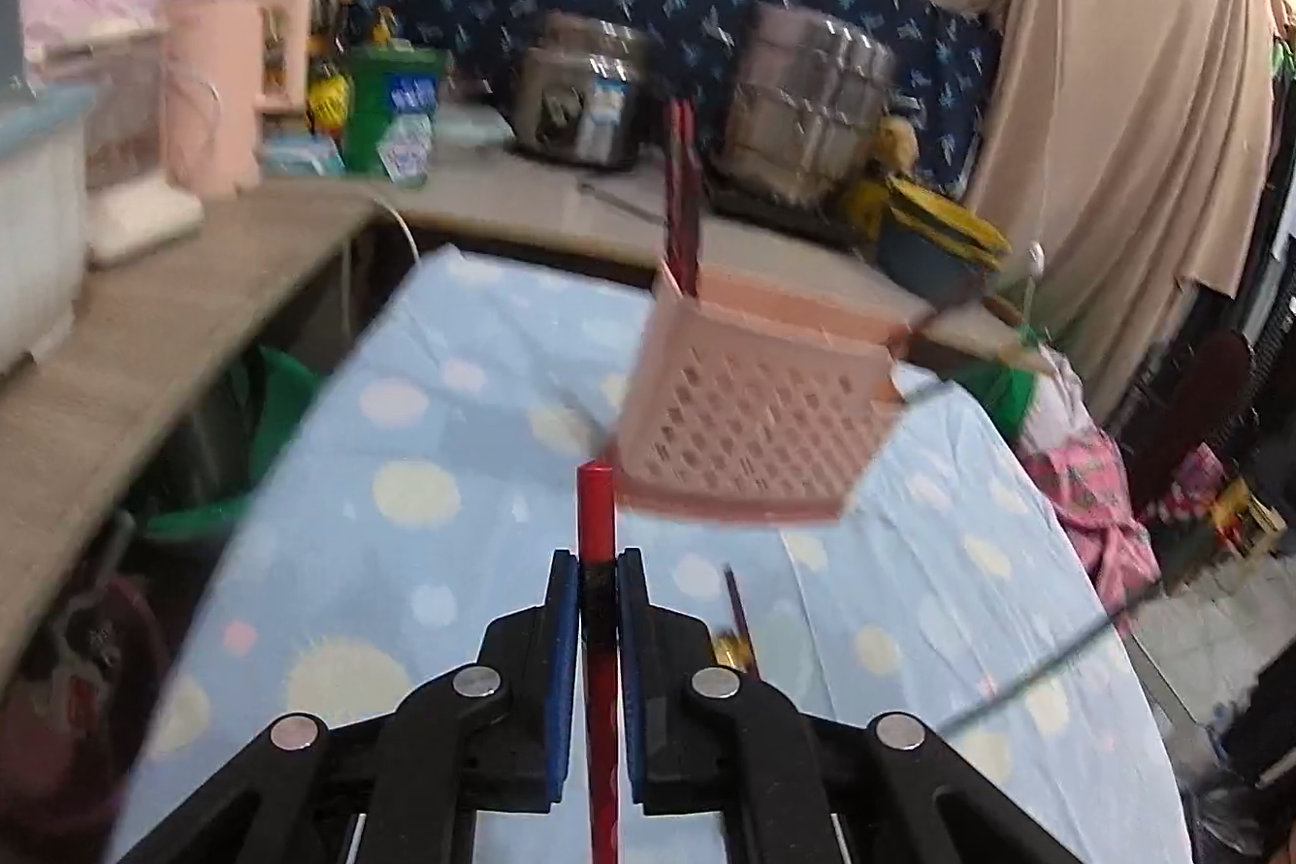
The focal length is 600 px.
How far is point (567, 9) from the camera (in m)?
1.01
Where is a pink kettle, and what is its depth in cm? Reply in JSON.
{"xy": [227, 82], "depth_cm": 48.6}
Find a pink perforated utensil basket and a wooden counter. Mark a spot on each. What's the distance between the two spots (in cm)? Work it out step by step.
Pink perforated utensil basket: at (756, 412), depth: about 33.6 cm
Wooden counter: at (140, 364), depth: about 31.1 cm
Gap across the image: about 39.7 cm
Depth gap = 33.6 - 31.1 = 2.5 cm
Distance = sqrt(gap across the image^2 + depth gap^2) = sqrt(39.7^2 + 2.5^2) = 39.8 cm
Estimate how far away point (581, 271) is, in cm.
72.6
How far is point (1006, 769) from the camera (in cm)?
25.4
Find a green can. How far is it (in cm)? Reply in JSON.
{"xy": [392, 112], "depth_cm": 64.7}
